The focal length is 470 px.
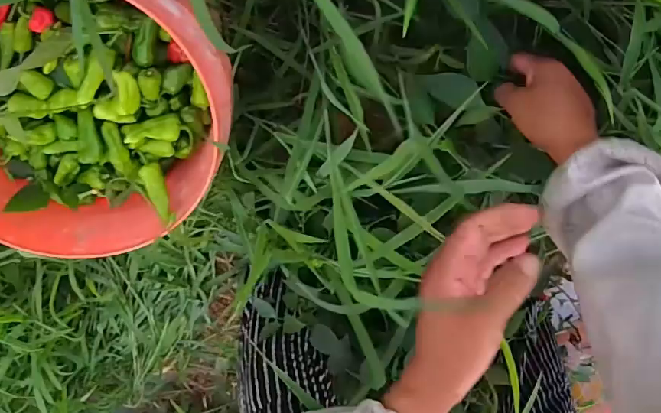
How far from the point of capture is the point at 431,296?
0.297 metres

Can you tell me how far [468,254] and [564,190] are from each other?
90mm

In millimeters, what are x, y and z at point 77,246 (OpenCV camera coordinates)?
(-264, 30, 443)

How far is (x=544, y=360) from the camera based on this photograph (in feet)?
1.980

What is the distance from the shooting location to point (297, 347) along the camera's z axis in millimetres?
510

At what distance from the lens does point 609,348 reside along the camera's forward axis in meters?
0.266

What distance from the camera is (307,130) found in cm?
41.0

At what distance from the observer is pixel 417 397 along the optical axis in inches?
11.46

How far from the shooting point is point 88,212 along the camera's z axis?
471 millimetres

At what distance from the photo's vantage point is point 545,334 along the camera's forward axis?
627 millimetres

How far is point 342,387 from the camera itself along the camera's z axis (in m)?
0.544

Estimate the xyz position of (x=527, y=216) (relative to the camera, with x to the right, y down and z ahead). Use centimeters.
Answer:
(14.0, 0.2, 31.9)

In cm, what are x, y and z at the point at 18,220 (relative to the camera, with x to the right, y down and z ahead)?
(-32.9, -0.4, 42.2)

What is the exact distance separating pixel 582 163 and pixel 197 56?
11.27 inches
